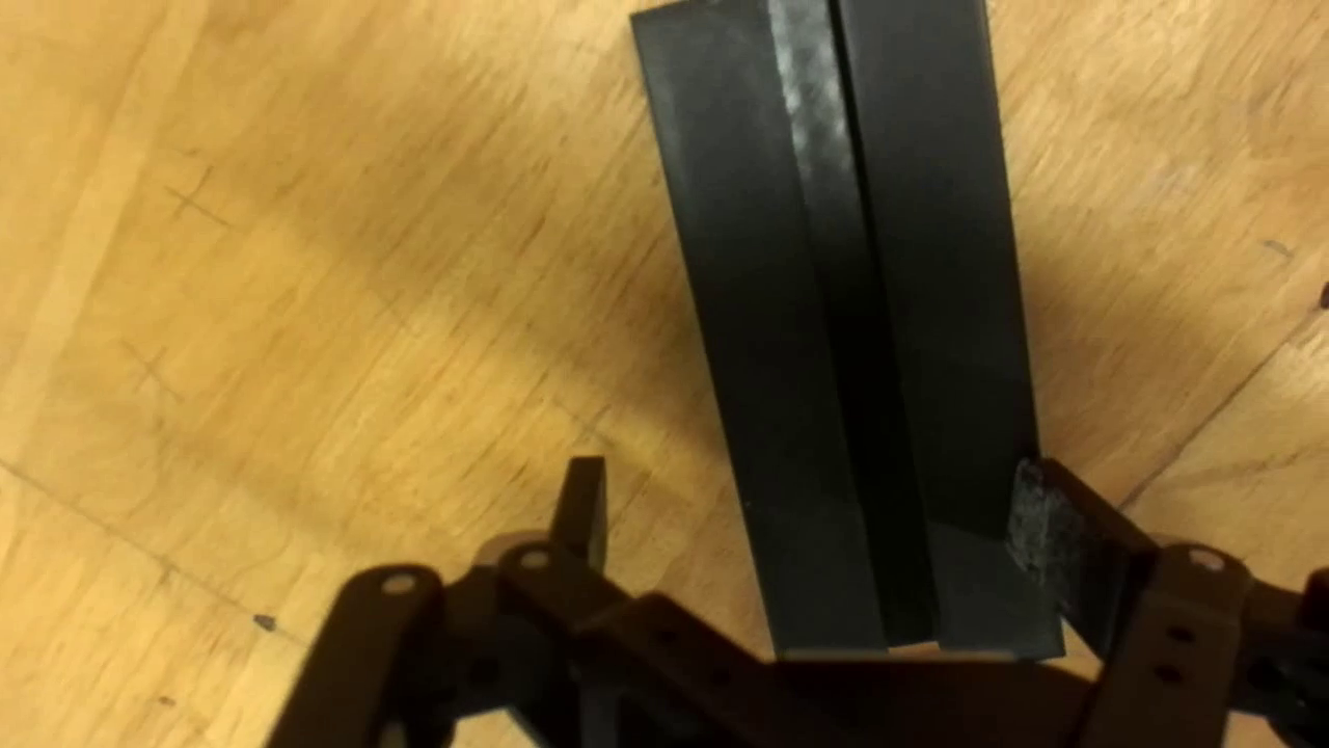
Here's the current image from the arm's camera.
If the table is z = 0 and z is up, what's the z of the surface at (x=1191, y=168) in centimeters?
0.0 cm
